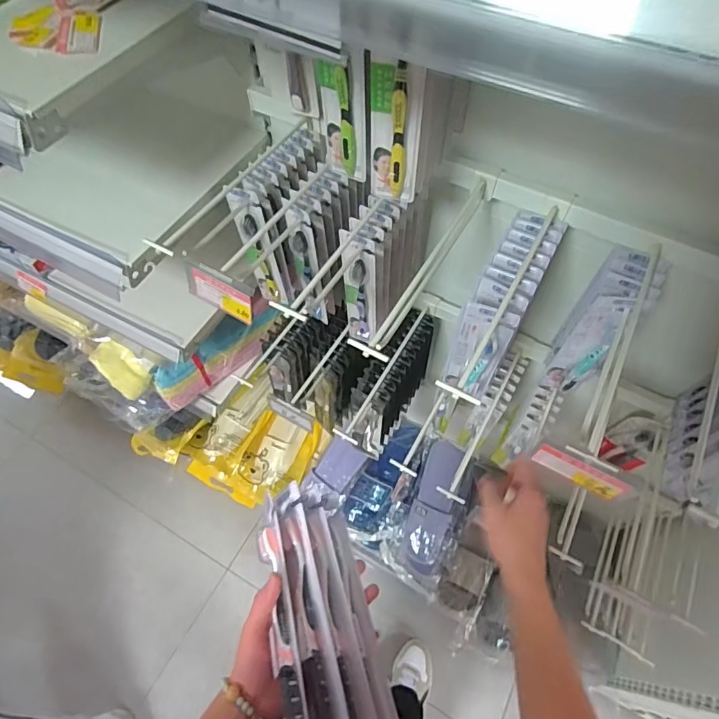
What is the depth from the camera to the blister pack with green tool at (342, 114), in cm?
44.1
